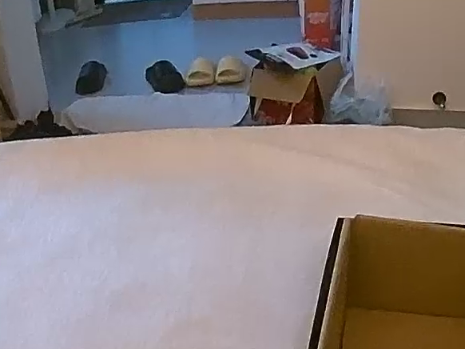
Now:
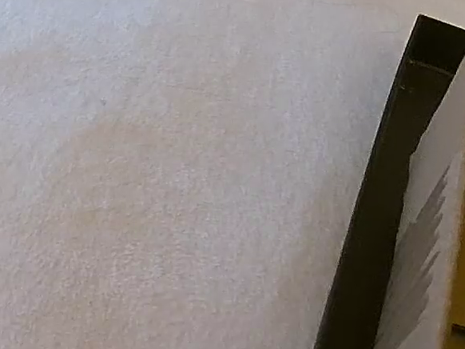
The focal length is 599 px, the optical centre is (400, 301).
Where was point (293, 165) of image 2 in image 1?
[284, 322]
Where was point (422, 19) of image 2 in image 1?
[338, 225]
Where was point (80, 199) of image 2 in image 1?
out of view
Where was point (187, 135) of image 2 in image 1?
[227, 319]
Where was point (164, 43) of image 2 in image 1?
[201, 274]
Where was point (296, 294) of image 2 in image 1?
out of view
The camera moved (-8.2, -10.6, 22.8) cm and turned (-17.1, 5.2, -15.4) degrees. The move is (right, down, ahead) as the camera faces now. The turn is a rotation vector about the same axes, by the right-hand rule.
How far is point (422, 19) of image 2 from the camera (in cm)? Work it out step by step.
In image 1: (338, 225)
Lens distortion: too large to triangulate
Depth ≈ 32.3 cm
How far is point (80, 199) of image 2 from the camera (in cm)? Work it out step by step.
In image 1: out of view, so can't triangulate
Depth ≈ 23.2 cm
